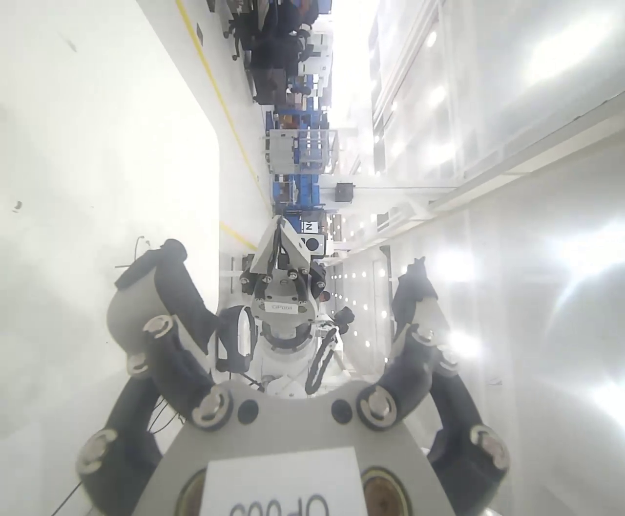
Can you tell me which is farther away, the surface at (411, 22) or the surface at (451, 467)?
surface at (411, 22)
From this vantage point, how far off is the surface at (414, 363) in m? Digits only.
0.08
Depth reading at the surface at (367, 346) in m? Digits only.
6.65
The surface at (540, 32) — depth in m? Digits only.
2.38
